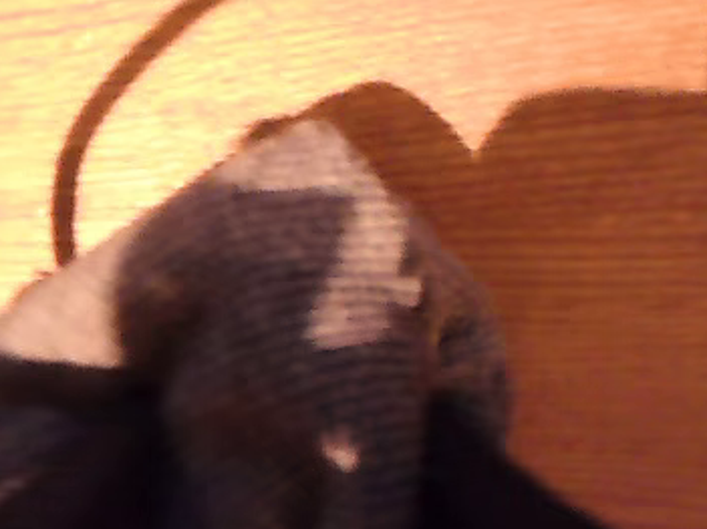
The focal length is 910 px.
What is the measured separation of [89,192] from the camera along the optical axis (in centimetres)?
14.0

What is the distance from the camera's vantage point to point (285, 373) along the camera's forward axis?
0.107 meters

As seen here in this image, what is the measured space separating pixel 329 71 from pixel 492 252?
1.41 inches

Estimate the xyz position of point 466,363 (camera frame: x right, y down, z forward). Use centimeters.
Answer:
(1.6, 1.4, 13.2)

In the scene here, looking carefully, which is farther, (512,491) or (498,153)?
(498,153)

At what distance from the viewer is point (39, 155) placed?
13.9 centimetres

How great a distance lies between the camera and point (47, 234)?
5.57 inches

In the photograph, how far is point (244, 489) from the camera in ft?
0.365

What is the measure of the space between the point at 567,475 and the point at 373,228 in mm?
53

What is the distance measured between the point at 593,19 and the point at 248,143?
5.2 centimetres

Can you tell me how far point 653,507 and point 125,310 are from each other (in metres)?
0.083

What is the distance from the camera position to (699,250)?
13.4 cm

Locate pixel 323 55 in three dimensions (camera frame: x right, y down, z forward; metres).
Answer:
(-0.004, -0.031, 0.133)

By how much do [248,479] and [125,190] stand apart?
0.172 feet

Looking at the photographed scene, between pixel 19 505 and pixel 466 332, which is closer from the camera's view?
pixel 19 505

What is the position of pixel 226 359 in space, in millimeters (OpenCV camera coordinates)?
(-15, 11, 109)

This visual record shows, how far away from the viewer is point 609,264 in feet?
0.443

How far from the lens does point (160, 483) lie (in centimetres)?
11.8

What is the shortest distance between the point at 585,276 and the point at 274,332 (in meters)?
0.051

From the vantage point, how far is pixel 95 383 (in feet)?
0.385

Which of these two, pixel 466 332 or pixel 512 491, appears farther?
pixel 466 332
